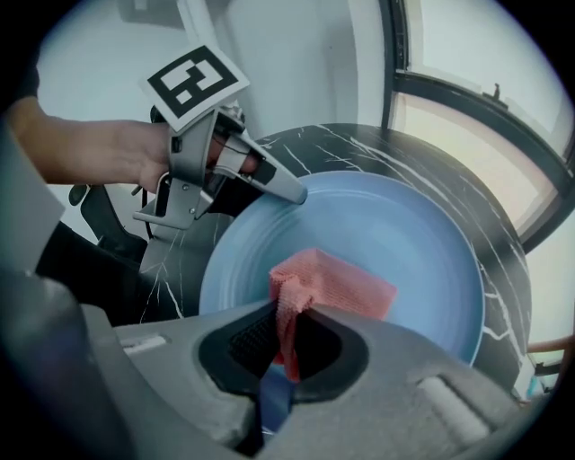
> Does the spot at x=323, y=196 appear deeper in the image than the spot at x=359, y=244?
A: Yes
B: No
A
> how far is it the plate located at x=404, y=225 to the spot at x=384, y=143
A: 0.139 m
B: 0.098 m
C: 0.197 m
D: 0.280 m
D
> How far is the spot at x=250, y=227 from where the picture was taken?
A: 0.142 m
B: 0.029 m
C: 0.084 m
D: 0.050 m
A
> Between the spot at x=384, y=143 and the spot at x=245, y=213, what's closest to the camera?
A: the spot at x=384, y=143
B: the spot at x=245, y=213
B
